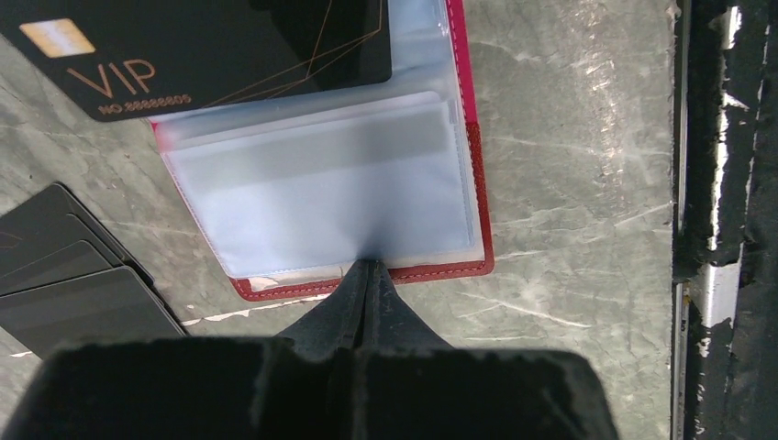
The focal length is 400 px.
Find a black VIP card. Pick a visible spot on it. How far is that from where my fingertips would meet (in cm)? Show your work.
Where the fingertips would meet: at (371, 269), depth ~ 14.9 cm
Black VIP card: at (211, 46), depth ~ 9.3 cm
Ahead = object depth - fingertip depth = 9.3 - 14.9 = -5.6 cm
Right of the fingertips ~ -3.6 cm
Down from the fingertips ~ -5.9 cm
Distance = sqrt(ahead**2 + right**2 + down**2) = sqrt((-5.6)**2 + (-3.6)**2 + (-5.9)**2) = 8.9 cm
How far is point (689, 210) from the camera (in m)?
0.130
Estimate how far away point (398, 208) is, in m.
0.130
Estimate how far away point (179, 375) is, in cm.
3.2
